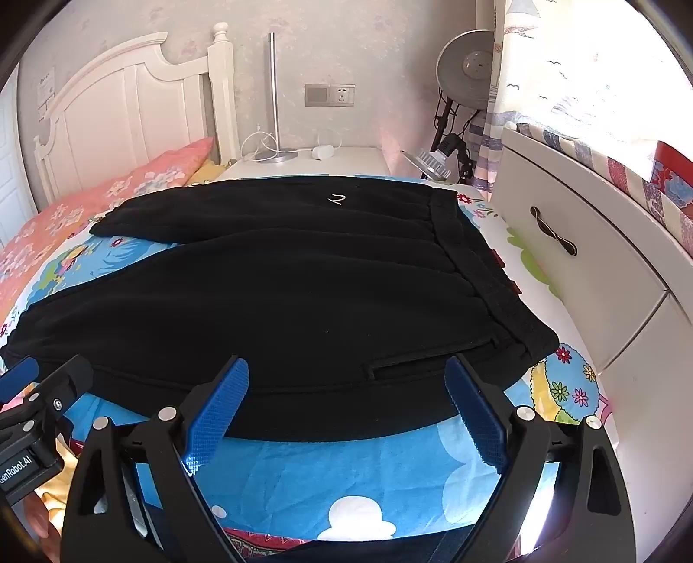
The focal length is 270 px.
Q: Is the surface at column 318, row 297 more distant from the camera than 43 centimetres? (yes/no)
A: No.
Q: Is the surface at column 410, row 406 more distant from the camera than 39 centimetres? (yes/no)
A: No.
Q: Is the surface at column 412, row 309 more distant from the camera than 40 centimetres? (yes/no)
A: No.
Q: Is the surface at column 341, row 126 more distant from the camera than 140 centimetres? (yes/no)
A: No.
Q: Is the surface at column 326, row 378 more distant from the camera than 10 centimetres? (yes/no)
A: Yes.
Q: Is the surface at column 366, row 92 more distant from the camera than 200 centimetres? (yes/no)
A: No.
